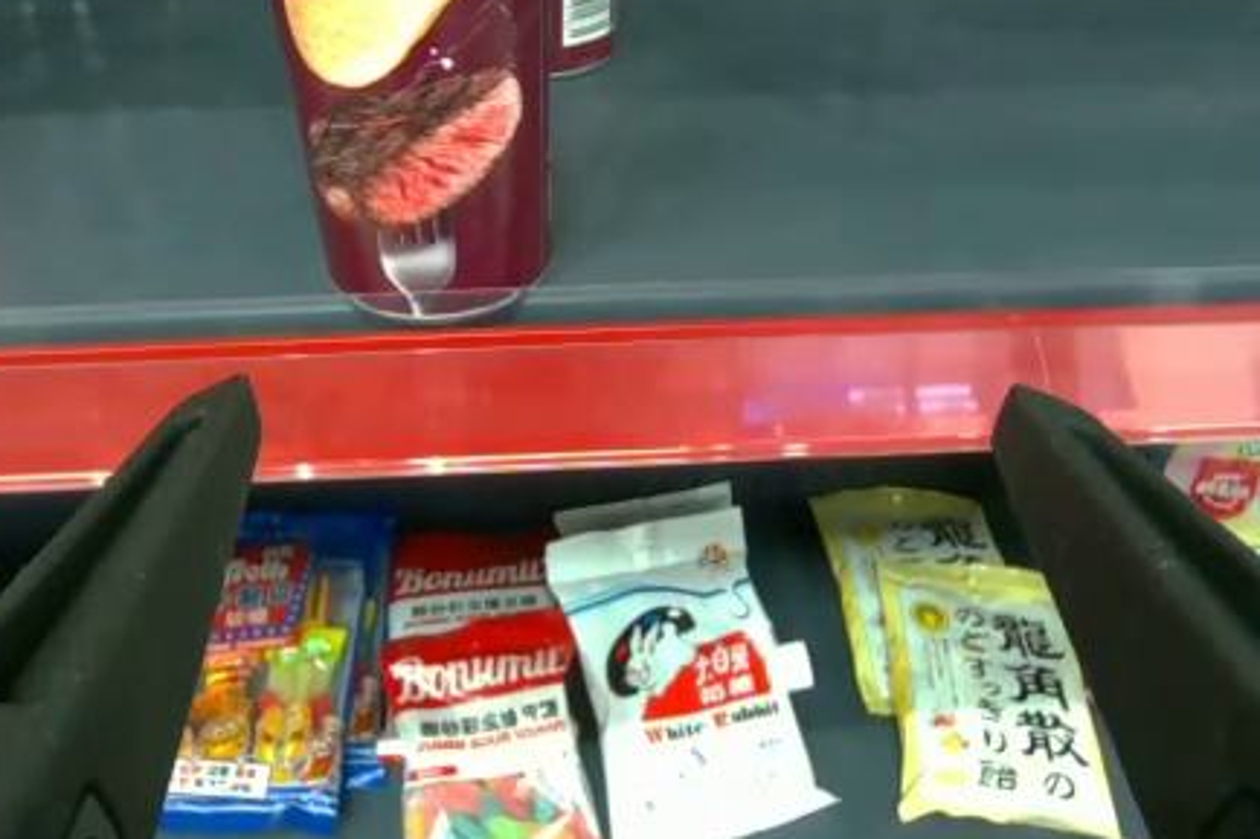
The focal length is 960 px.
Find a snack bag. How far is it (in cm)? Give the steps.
Pixel: (651, 582)
Endpoints: (596, 707), (775, 649)
Apparent span = sqrt((775 - 596)**2 + (707 - 649)**2) = 188 px
True span ~ 12.3 cm
Distance = focal length * true span / apparent span = 960 * 12.3 / 188 = 62.8 cm
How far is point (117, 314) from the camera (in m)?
0.267
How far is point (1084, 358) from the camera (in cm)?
26.6
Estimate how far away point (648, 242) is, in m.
0.291
